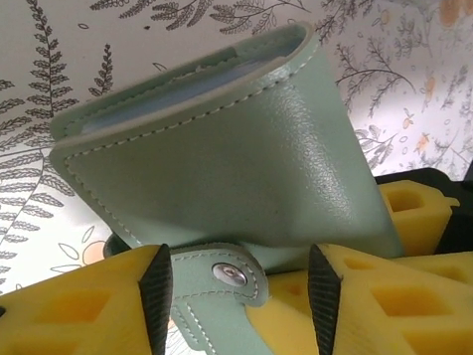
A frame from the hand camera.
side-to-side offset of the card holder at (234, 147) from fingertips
left by 2 mm
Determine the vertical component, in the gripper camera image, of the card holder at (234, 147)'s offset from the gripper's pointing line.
up by 31 mm
